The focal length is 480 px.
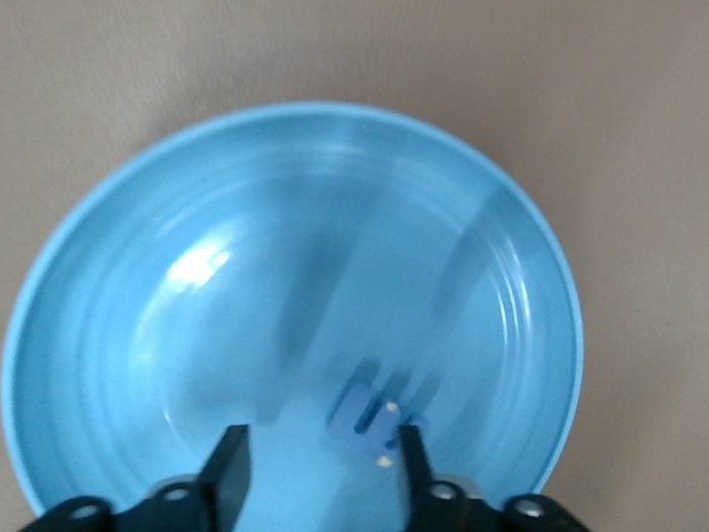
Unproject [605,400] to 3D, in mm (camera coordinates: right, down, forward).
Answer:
(116, 62, 218)

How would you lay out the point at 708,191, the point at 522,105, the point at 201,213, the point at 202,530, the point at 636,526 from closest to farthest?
the point at 202,530 < the point at 201,213 < the point at 522,105 < the point at 708,191 < the point at 636,526

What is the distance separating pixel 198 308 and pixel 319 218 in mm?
53

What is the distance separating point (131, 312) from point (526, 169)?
0.512 feet

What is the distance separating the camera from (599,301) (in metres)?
0.21

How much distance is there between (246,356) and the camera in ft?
0.56

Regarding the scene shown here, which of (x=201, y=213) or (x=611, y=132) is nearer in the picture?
(x=201, y=213)

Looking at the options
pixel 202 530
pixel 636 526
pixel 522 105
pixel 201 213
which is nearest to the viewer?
pixel 202 530

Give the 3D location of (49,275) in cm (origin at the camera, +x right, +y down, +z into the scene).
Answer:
(-8.8, 0.3, 13.6)

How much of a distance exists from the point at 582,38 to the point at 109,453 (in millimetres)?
232

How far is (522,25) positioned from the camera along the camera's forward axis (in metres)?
0.18

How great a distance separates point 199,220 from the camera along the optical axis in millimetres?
158

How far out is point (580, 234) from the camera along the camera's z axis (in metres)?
0.20

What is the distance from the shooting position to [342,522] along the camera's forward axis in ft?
0.63

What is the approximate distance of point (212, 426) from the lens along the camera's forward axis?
6.84 inches

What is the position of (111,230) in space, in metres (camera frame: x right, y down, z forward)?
(-0.074, -0.011, 0.144)

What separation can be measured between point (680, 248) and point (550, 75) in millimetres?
99

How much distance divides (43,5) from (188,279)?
95 millimetres

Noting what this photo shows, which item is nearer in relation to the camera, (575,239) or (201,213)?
(201,213)

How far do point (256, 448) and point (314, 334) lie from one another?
0.05m

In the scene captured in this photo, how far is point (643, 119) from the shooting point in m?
0.19

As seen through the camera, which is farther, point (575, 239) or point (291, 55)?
point (575, 239)

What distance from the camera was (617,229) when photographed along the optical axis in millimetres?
201
